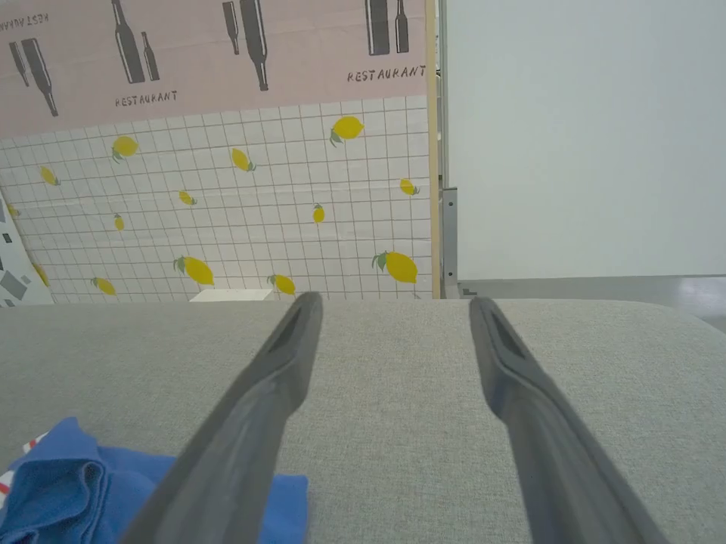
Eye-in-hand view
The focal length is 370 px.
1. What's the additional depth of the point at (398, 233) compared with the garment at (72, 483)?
approximately 74.5 cm
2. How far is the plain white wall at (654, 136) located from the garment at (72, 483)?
approximately 126.0 cm
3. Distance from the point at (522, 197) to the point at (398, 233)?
approximately 38.9 cm
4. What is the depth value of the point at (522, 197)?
approximately 104.4 cm
